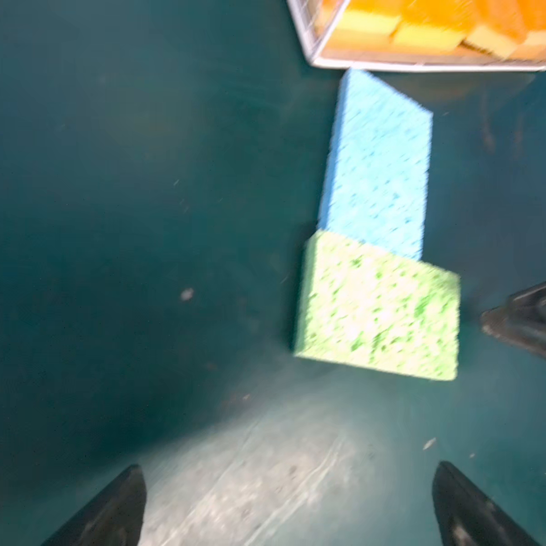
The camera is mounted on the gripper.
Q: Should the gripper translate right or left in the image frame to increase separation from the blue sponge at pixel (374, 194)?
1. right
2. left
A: 2
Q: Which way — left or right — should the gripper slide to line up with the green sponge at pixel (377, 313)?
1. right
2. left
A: 1
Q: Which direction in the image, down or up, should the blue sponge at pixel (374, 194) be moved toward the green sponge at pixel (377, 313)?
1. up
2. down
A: 2
